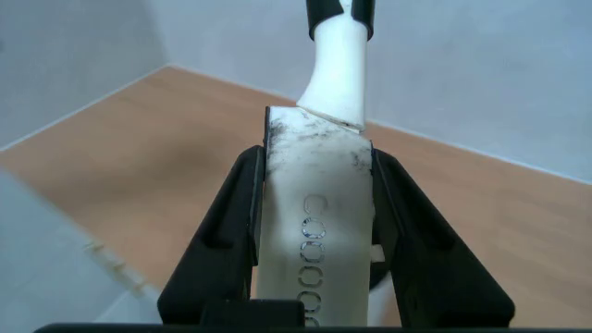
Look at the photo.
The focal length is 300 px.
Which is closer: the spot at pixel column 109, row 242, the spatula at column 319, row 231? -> The spatula at column 319, row 231.
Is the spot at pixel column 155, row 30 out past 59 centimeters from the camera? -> Yes.
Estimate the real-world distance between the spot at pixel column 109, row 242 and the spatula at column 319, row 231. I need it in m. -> 0.586 meters.
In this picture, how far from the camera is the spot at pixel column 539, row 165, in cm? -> 60.2 centimeters.
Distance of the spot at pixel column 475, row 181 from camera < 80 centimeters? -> Yes.
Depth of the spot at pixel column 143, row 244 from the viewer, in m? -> 0.553 meters.
